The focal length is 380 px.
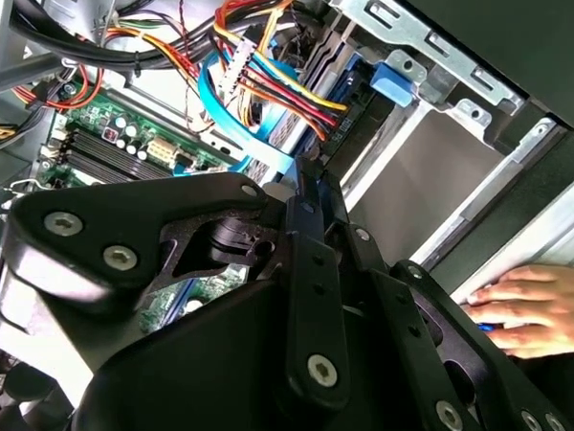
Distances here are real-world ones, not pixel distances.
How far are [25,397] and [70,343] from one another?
0.33 m

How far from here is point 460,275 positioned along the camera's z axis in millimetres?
178

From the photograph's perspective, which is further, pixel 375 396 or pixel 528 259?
pixel 528 259

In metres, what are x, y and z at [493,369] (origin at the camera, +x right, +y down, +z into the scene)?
(0.050, 0.037, 0.090)

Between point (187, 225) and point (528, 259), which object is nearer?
point (187, 225)

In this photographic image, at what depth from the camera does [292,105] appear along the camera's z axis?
155 mm

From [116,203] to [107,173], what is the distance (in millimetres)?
265

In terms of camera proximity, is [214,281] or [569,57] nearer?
[569,57]

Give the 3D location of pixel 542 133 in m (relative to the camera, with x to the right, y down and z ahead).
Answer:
(0.102, -0.033, 0.148)

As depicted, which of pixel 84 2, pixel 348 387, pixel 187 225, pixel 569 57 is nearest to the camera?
pixel 348 387

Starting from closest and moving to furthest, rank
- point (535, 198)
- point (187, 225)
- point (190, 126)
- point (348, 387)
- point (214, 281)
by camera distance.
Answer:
point (348, 387), point (187, 225), point (535, 198), point (190, 126), point (214, 281)

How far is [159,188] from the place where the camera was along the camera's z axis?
9.2 cm

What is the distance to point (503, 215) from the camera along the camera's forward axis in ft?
0.53

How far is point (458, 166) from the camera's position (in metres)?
0.21

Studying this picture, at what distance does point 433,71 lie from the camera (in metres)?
0.15

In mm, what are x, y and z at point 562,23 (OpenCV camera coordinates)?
(92, -64, 124)

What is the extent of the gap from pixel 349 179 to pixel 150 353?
0.437 feet

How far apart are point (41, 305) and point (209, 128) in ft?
0.83

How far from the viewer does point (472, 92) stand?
150 mm

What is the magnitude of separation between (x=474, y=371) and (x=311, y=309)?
50mm

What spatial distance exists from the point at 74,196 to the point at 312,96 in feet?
0.33

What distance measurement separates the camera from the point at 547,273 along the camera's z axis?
0.39 m

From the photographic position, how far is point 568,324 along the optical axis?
1.216 feet
